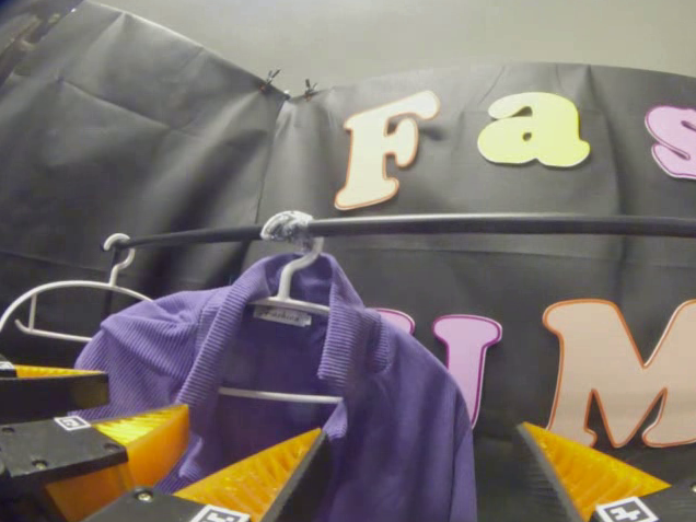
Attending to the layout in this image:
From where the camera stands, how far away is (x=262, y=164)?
0.985m

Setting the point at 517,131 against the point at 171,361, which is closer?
the point at 171,361

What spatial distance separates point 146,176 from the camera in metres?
0.733

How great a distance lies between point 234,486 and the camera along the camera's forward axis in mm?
85

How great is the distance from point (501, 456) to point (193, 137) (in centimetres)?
104.9

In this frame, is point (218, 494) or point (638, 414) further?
point (638, 414)

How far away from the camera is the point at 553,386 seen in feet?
1.489

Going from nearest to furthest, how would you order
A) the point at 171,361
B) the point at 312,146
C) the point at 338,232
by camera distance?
the point at 171,361 < the point at 338,232 < the point at 312,146

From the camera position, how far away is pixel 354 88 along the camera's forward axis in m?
1.049

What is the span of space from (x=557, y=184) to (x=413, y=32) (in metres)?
0.841

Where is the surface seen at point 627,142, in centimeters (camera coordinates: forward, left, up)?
(53.1, -57.5, 31.1)

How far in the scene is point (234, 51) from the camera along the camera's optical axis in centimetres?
113.2

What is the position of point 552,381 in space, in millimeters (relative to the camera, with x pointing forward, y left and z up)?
(457, -320, -219)

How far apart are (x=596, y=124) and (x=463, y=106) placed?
0.337 m

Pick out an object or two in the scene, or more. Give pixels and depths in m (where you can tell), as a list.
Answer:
- purple ribbed shirt (383, 453)
- black rail (536, 227): 0.233 m
- empty white hanger (55, 300)

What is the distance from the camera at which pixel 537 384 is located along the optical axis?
469 mm

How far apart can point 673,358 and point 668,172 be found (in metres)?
0.429

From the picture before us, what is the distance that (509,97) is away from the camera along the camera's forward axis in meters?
0.721
